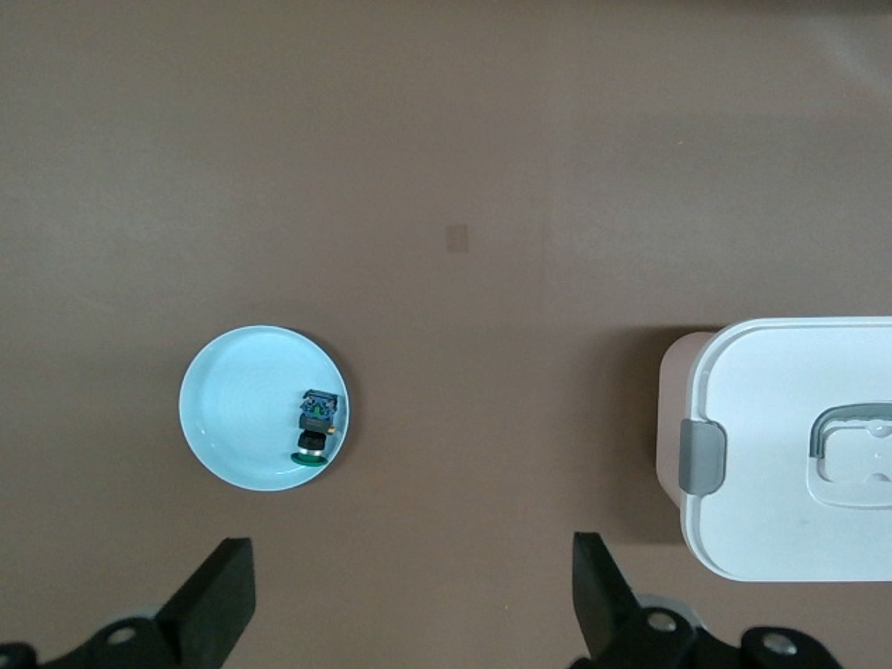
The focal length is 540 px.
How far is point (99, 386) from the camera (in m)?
0.601
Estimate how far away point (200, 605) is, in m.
0.118
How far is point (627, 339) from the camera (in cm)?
60.4
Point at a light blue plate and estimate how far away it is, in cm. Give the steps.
Position in the image: (245, 382)
Endpoints: (264, 326), (264, 489)
Size in the image = 489 - 326 = 163 px
Physical size ≈ 18.1 cm
Distance from the camera = focal length · physical size / size in the image = 540 · 18.1 / 163 = 60.0 cm
